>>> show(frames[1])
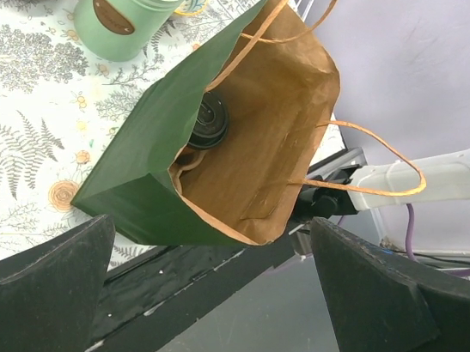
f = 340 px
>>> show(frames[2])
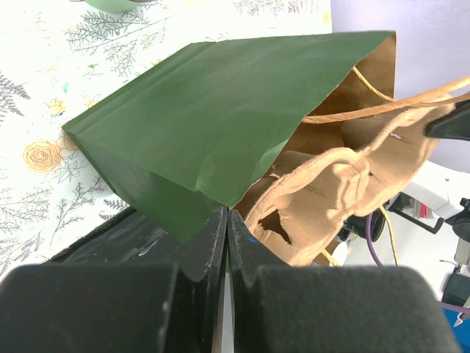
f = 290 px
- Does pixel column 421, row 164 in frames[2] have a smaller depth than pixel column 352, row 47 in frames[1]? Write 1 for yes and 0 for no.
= 1
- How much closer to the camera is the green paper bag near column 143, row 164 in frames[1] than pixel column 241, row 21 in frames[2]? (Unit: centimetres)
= 21
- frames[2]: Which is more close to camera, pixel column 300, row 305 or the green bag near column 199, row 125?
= pixel column 300, row 305
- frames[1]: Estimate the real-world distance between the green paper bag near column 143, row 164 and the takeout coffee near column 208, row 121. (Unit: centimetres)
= 18
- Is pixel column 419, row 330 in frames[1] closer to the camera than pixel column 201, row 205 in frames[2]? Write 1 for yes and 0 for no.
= 1
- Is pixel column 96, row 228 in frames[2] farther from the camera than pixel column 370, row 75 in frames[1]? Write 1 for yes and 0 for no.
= 0
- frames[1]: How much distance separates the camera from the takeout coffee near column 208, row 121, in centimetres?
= 42
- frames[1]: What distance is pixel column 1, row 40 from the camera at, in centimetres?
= 40
